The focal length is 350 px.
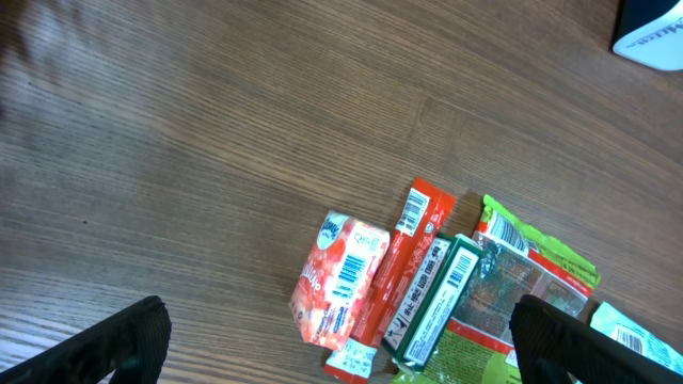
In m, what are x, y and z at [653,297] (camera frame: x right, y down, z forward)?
(0.304, 0.102, 0.335)

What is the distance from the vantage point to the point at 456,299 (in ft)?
0.77

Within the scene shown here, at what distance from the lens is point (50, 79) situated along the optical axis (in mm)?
193

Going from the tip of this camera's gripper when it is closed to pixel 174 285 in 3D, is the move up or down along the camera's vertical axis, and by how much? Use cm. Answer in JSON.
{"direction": "down", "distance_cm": 2.5}

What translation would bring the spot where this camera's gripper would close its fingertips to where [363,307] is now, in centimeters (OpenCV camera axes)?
(1.6, 4.7, 14.7)

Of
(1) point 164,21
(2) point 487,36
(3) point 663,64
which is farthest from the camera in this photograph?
(3) point 663,64

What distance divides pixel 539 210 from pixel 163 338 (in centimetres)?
29.4

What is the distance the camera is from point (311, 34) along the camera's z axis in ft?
0.76

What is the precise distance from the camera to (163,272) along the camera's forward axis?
0.705 feet

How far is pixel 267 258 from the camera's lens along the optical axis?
9.13 inches

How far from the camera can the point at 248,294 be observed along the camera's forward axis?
230 mm

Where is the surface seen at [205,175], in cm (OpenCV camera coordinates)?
(-8.6, -1.1, 21.8)

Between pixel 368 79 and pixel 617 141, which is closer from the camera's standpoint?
pixel 368 79

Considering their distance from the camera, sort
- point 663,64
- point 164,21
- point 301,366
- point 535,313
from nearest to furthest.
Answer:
point 535,313 → point 164,21 → point 301,366 → point 663,64

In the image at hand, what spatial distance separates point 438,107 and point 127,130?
0.21m

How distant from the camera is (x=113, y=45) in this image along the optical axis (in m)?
0.20

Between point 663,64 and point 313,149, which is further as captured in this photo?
point 663,64

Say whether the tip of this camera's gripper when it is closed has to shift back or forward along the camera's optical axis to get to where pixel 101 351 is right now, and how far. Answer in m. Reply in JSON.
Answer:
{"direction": "back", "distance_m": 0.026}

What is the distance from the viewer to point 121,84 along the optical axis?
0.665 ft

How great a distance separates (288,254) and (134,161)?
11.1 cm

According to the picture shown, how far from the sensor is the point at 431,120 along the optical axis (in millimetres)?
259

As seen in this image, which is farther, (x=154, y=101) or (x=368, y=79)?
(x=368, y=79)

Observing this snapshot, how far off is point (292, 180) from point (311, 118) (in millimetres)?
44

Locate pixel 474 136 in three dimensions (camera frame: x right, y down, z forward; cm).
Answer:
(10.3, -4.4, 27.0)

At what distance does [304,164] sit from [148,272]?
4.66 inches

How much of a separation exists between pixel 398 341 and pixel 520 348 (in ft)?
0.51

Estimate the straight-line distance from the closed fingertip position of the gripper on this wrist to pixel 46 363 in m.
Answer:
0.06
